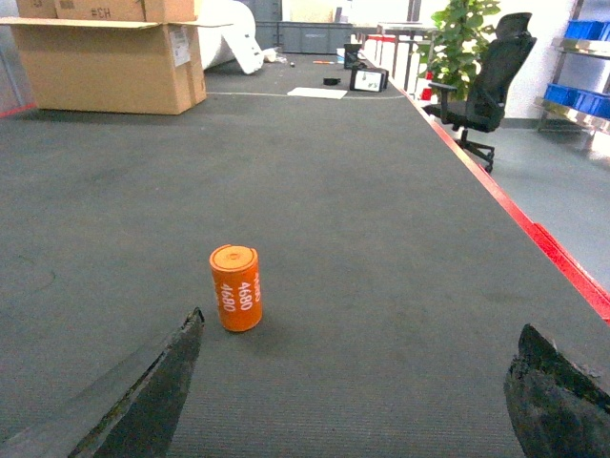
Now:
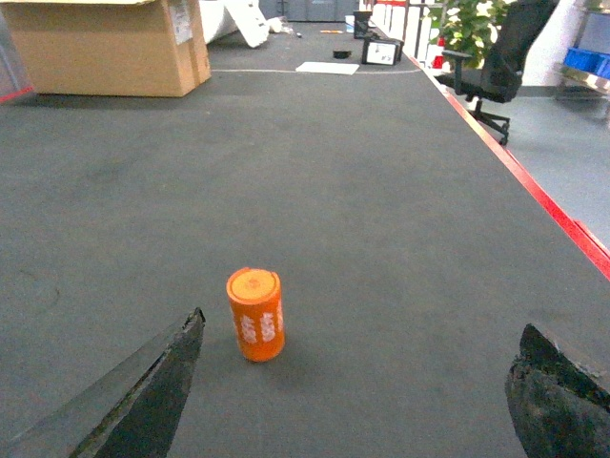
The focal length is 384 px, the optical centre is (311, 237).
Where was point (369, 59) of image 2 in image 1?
[356, 86]
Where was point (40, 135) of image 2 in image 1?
[41, 145]
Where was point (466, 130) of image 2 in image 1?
[443, 148]
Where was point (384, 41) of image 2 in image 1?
[371, 70]
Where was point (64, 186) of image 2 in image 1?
[62, 188]
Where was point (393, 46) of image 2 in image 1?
[379, 74]
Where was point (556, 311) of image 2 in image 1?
[511, 295]
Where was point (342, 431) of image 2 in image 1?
[309, 388]
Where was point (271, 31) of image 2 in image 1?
[265, 61]
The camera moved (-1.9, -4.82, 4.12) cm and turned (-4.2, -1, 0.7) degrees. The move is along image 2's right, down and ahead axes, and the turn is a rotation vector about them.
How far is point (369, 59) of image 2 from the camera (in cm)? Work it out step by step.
Match in image 1: (356, 86)
Lens distortion: small
With the camera's turn undone = (356, 86) rotated by (4.2, 1, -0.7) degrees = (362, 51)
Disparity in y = 51 - 59 = -8 px, too small to triangulate
Depth by eye ≈ 146.9 cm
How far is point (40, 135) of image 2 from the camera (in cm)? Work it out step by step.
Match in image 1: (41, 145)
Lens distortion: small
With the camera's turn undone = (41, 145) rotated by (4.2, 1, -0.7) degrees = (44, 119)
Disparity in y = 119 - 135 = -16 px
Pixels from centre = 119 - 237 = -118 px
Depth = (focal length × move down - pixels from centre × move ahead) / disparity = (384 × (-4.82) - (-118) × 4.12) / (-16) = (-1850.88 - (-486.16)) / (-16) = -1364.72 / (-16) = 85.3 cm
